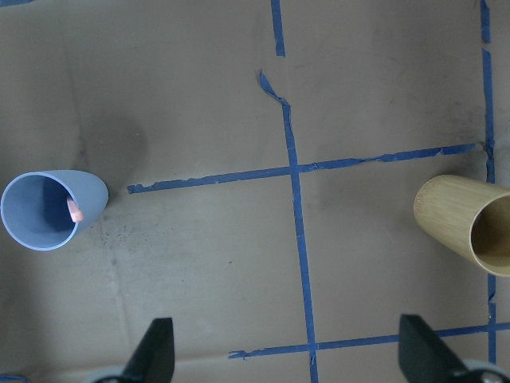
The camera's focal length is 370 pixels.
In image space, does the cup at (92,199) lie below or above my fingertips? Above
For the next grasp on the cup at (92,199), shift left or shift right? Left
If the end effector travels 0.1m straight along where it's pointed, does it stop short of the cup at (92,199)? Yes
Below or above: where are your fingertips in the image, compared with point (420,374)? Above
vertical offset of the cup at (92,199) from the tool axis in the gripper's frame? 0.027m up
